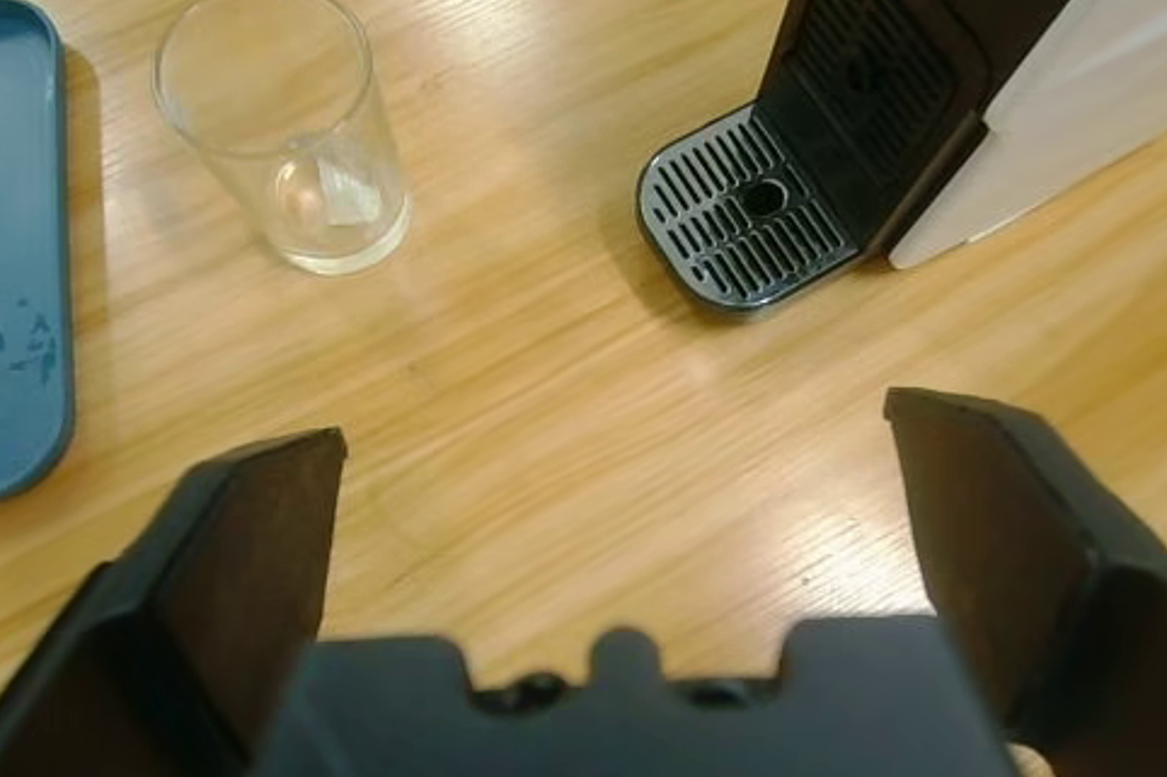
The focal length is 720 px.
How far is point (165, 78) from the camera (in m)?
0.239
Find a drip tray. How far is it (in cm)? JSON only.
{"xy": [737, 219], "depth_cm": 30.4}
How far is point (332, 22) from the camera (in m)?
0.257
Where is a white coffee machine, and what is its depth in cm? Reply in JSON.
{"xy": [1005, 20], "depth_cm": 19.3}
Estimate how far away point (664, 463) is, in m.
0.303
